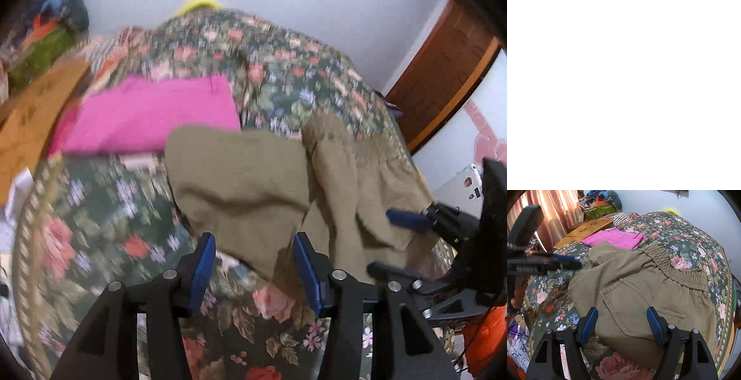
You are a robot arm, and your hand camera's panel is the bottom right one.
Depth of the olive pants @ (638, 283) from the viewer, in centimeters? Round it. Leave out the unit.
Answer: 13
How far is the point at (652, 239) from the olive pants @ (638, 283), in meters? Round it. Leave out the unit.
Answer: 0.23
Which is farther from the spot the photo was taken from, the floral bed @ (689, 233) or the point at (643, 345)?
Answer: floral bed @ (689, 233)
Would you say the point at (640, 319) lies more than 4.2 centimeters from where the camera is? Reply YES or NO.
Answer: YES
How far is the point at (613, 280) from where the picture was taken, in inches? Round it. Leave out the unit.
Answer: 5
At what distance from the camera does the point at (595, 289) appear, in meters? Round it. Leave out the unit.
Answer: 0.13
